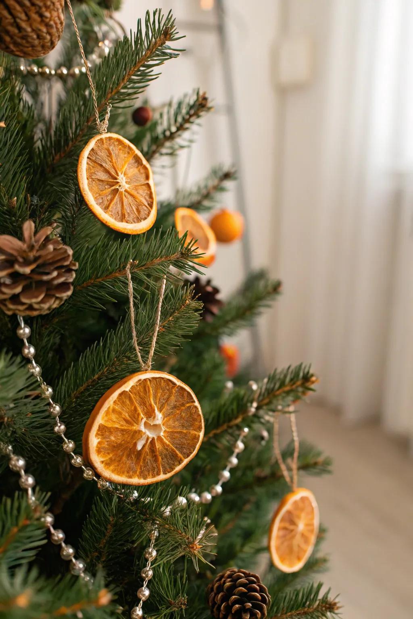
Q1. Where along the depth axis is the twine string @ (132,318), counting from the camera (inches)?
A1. 18.0

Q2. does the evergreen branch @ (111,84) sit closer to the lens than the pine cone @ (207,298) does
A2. yes

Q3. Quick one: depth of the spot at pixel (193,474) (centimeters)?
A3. 60.4

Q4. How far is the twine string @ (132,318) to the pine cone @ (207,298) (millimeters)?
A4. 172

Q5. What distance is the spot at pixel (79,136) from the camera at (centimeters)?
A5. 49.9

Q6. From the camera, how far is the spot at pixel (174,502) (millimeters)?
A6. 470

